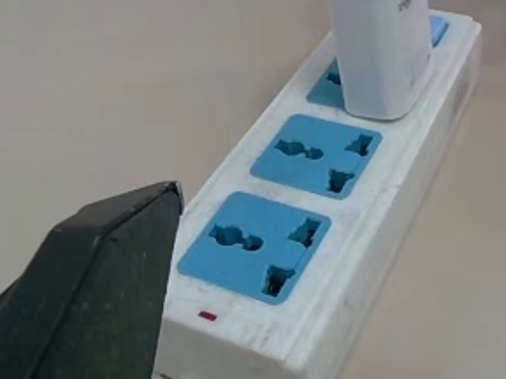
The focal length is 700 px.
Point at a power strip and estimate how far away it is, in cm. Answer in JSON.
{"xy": [294, 230], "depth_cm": 19.9}
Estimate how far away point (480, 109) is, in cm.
28.7
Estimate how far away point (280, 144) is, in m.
0.23
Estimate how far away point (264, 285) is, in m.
0.18
